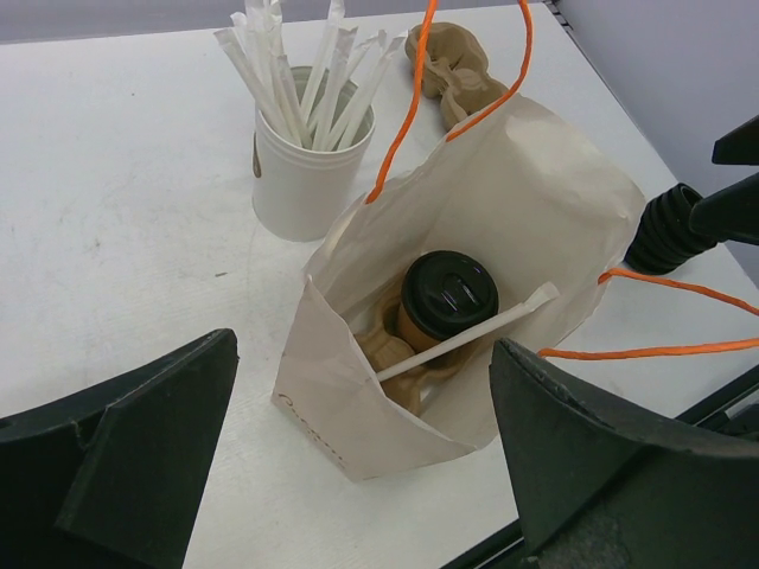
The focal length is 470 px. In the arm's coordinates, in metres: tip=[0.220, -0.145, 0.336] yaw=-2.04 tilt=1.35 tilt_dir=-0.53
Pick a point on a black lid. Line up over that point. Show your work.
Black lid: pixel (448, 295)
Going straight down, the gripper lands at: (283, 456)
Gap right in the image ≈ 0.120 m
Gap up in the image ≈ 0.125 m
Image right, in the arm's axes = (cos(yaw), sin(yaw)) = (cos(-2.04), sin(-2.04)) = (-0.452, -0.892)
Image up, in the arm's axes = (-sin(yaw), cos(yaw)) = (0.892, -0.452)
Move = gap right × image right + gap up × image up = 0.120 × (-0.452, -0.892) + 0.125 × (0.892, -0.452) = (0.057, -0.164) m
New position = tip + move = (0.220, -0.145) + (0.057, -0.164) = (0.277, -0.309) m
Distance to move = √(0.057² + (-0.164)²) = 0.174 m
Lined up before moving (within 0.02 m)? 0.174 ≥ 0.02, so no
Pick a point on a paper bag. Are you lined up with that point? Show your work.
Paper bag: pixel (517, 195)
Going straight down, the gripper lands at: (283, 456)
Gap right in the image ≈ 0.144 m
Gap up in the image ≈ 0.175 m
Image right, in the arm's axes = (cos(yaw), sin(yaw)) = (cos(-2.04), sin(-2.04)) = (-0.452, -0.892)
Image up, in the arm's axes = (-sin(yaw), cos(yaw)) = (0.892, -0.452)
Move = gap right × image right + gap up × image up = 0.144 × (-0.452, -0.892) + 0.175 × (0.892, -0.452) = (0.091, -0.208) m
New position = tip + move = (0.220, -0.145) + (0.091, -0.208) = (0.311, -0.353) m
Distance to move = √(0.091² + (-0.208)²) = 0.227 m
Lined up (within 0.02 m)? 0.227 ≥ 0.02, so no
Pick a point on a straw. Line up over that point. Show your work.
Straw: pixel (547, 291)
Going straight down, the gripper lands at: (283, 456)
Gap right in the image ≈ 0.172 m
Gap up in the image ≈ 0.107 m
Image right, in the arm's axes = (cos(yaw), sin(yaw)) = (cos(-2.04), sin(-2.04)) = (-0.452, -0.892)
Image up, in the arm's axes = (-sin(yaw), cos(yaw)) = (0.892, -0.452)
Move = gap right × image right + gap up × image up = 0.172 × (-0.452, -0.892) + 0.107 × (0.892, -0.452) = (0.018, -0.202) m
New position = tip + move = (0.220, -0.145) + (0.018, -0.202) = (0.238, -0.347) m
Distance to move = √(0.018² + (-0.202)²) = 0.203 m
Lined up before moving (within 0.02 m)? 0.203 ≥ 0.02, so no
